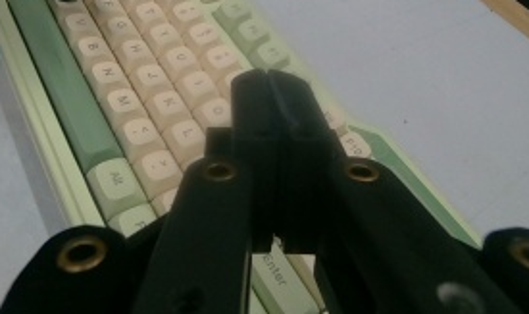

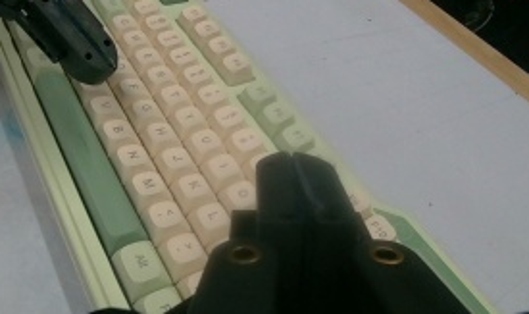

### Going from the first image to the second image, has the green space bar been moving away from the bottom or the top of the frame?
the top

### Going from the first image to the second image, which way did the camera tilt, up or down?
up

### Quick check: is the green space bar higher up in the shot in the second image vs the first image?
no

